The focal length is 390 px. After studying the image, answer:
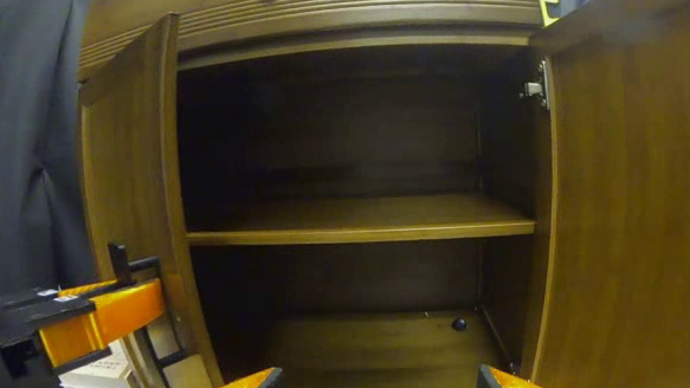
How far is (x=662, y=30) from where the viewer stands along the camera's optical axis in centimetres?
14.8

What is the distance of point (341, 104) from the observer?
697 millimetres

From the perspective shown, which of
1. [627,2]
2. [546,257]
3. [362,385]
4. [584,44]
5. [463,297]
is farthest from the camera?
[463,297]

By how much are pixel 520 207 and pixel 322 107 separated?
1.384 feet

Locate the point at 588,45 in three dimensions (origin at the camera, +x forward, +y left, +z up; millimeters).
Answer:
(239, -192, 142)

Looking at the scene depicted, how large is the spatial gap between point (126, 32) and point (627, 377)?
65.4cm

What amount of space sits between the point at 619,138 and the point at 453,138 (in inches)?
18.55

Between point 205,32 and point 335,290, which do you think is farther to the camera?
point 335,290

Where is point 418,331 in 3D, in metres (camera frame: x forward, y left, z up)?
(0.688, -0.140, -0.306)

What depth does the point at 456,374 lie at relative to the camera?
529 mm

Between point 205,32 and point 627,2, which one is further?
point 205,32

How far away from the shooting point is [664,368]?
0.152m

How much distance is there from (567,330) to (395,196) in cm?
38.0

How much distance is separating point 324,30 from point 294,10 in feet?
0.147

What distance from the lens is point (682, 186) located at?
0.508 ft

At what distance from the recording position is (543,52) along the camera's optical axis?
0.314 meters

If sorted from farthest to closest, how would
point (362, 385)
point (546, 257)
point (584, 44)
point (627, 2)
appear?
point (362, 385)
point (546, 257)
point (584, 44)
point (627, 2)

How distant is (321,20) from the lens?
35.2 cm

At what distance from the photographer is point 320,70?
0.527 metres

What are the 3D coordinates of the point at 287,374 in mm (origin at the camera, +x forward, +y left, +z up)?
(571, 105, -343)

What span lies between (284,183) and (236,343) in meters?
0.375

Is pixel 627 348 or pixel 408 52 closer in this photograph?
pixel 627 348

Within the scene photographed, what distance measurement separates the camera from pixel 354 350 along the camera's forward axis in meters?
0.639
